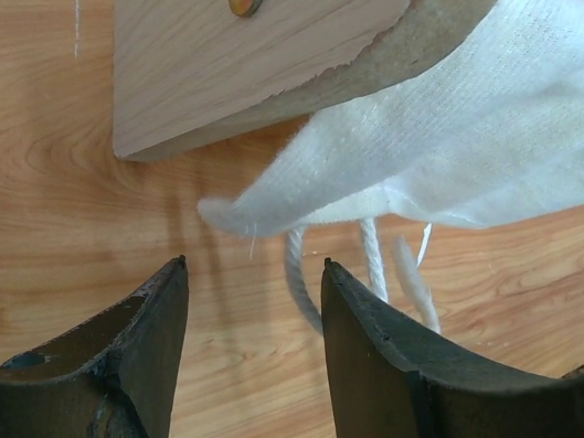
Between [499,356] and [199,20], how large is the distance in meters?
0.279

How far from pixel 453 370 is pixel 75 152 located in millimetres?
139

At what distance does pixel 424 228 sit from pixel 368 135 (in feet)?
0.597

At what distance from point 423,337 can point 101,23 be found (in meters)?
0.150

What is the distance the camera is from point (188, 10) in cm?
11.2

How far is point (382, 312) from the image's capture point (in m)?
0.104

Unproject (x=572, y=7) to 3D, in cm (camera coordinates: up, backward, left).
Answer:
(3.9, -9.0, -5.1)

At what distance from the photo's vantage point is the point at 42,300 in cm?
15.3

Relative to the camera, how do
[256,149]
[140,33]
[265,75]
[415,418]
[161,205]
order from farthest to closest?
[256,149] → [161,205] → [140,33] → [265,75] → [415,418]

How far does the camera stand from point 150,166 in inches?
6.87

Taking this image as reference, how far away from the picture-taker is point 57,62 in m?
0.156

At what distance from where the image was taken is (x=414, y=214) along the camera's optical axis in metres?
0.185

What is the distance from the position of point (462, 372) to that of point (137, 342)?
0.053 m

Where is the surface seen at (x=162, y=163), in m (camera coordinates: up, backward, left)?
(0.021, -0.177, 0.049)

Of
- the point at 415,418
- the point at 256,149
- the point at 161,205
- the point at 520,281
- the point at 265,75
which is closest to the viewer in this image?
the point at 415,418

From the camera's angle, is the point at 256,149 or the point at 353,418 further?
the point at 256,149

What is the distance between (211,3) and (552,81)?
0.233ft

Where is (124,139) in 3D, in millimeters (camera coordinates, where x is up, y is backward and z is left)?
(27, -156, 56)

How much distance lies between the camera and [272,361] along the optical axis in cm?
20.6

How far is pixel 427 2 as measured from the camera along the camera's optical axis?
0.188ft

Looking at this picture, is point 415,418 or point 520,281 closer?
point 415,418

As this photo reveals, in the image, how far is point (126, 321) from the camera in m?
0.092

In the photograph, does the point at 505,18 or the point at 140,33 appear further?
the point at 140,33
